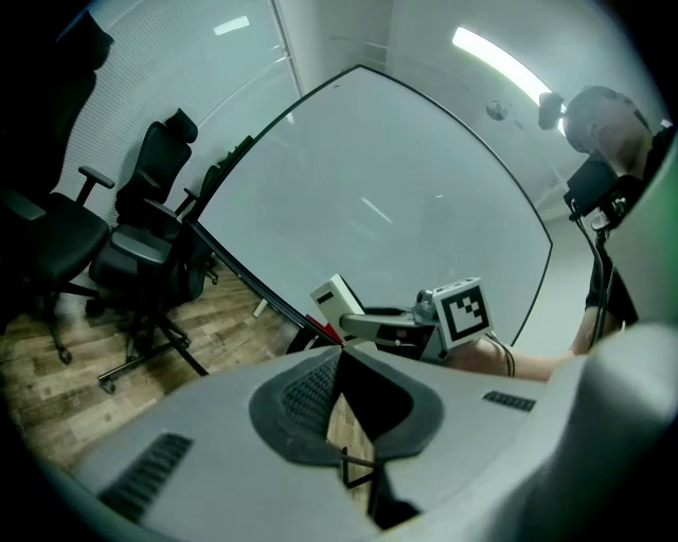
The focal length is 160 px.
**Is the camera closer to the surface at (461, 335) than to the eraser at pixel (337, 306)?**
yes

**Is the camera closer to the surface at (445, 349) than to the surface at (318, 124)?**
yes

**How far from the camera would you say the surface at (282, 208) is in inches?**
around 14.5 in

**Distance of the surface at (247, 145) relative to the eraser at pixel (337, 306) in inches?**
around 19.7 in

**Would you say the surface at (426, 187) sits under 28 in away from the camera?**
yes

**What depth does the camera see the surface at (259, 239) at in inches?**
around 14.5 in

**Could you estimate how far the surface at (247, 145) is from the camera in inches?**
around 13.8 in

